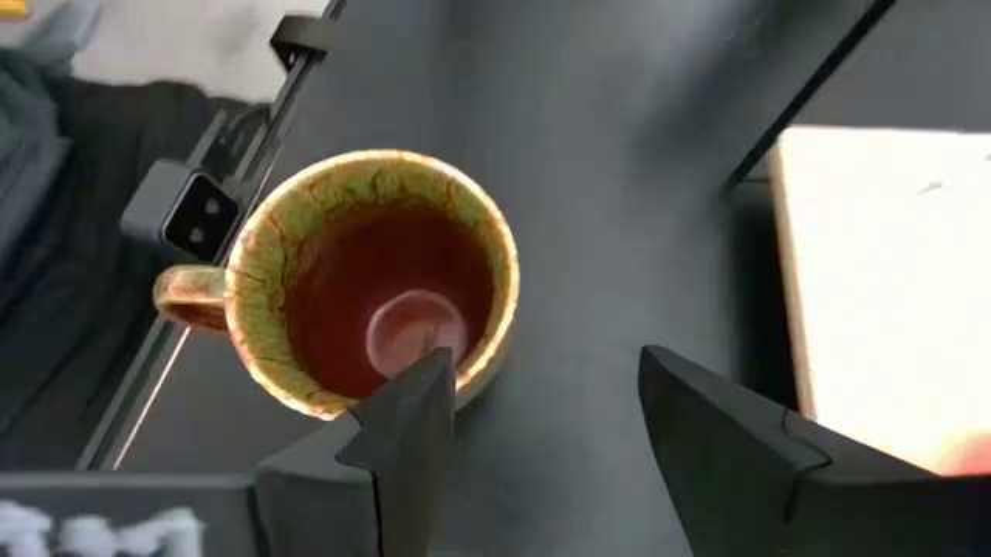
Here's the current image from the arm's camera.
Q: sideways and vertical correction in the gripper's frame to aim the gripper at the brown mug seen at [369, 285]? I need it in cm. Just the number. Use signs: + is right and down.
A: [-7.7, 3.6]
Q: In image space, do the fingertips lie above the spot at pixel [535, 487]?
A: yes
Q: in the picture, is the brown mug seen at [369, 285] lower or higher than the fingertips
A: higher
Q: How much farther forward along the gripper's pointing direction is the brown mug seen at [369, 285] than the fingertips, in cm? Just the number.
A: 14.1
